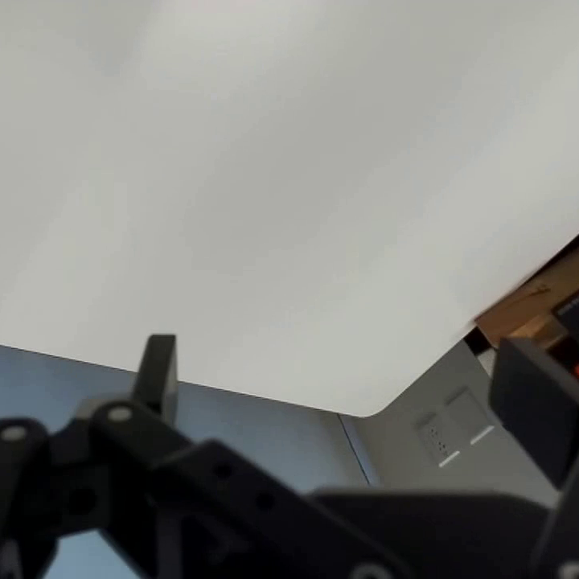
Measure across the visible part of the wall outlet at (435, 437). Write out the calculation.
Physical size: about 10.1 cm
Endpoints: (425, 416), (447, 462)
Size in the image = sqrt((447 - 425)^2 + (462 - 416)^2) = 51 px
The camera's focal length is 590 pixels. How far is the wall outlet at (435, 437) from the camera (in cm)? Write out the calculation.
Distance from the camera = focal length * physical size / size in the image = 590 * 10.1 / 51 = 116.8 cm
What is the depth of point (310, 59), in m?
0.297
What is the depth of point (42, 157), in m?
0.298
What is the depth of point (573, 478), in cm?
9.1
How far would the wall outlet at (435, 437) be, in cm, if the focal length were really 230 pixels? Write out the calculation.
Distance from the camera = focal length * physical size / size in the image = 230 * 10.1 / 51 = 45.5 cm
